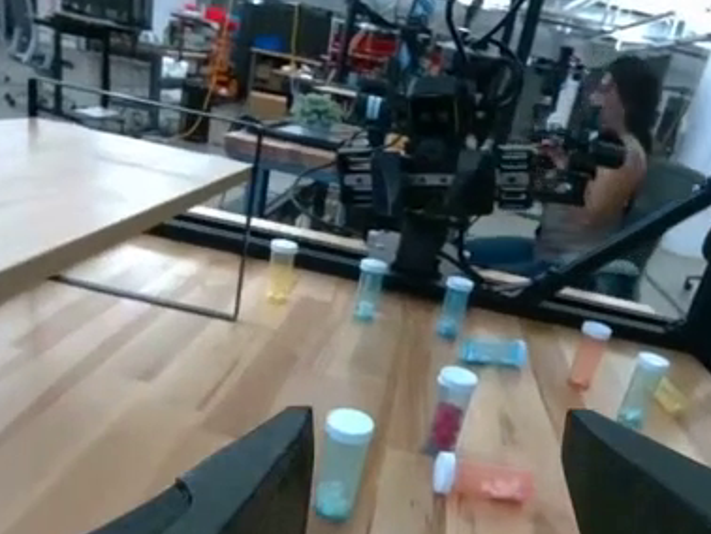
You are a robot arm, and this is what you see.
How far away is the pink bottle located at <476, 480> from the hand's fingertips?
32.1cm.
